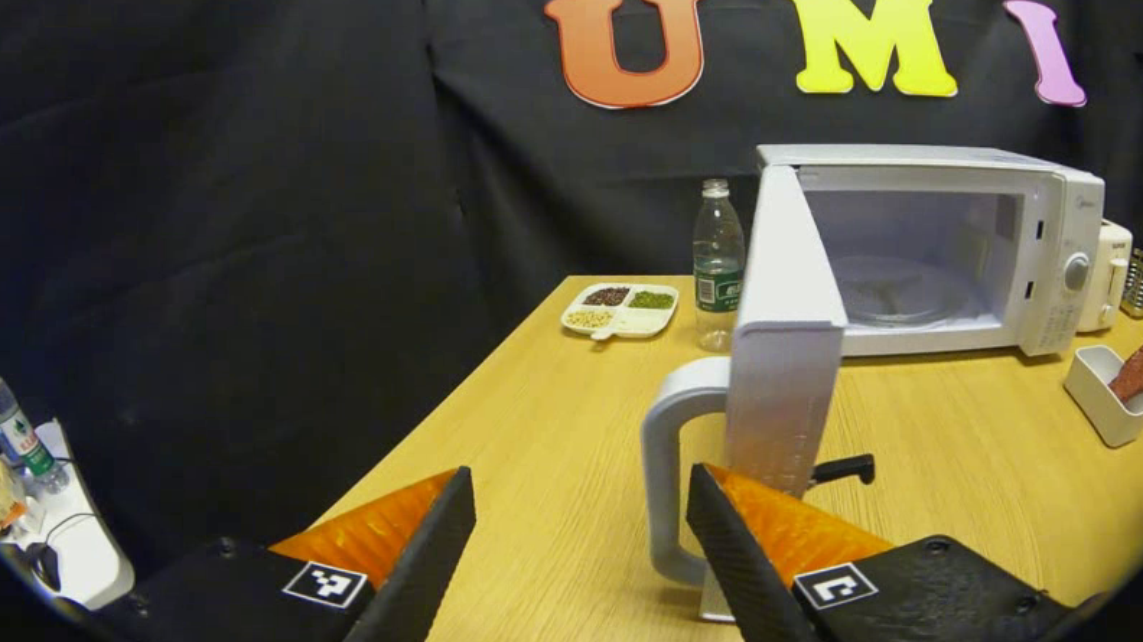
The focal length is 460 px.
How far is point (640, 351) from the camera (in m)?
0.538
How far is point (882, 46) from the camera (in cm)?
62.7
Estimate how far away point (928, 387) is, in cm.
36.5
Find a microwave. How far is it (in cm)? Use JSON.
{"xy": [948, 231], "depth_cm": 47.2}
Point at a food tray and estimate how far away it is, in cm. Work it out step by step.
Pixel: (602, 318)
Endpoints: (565, 310), (674, 310)
Apparent size = 674 - 565 = 109 px
Physical size: about 15.1 cm
Distance from the camera = focal length * physical size / apparent size = 460 * 15.1 / 109 = 63.7 cm
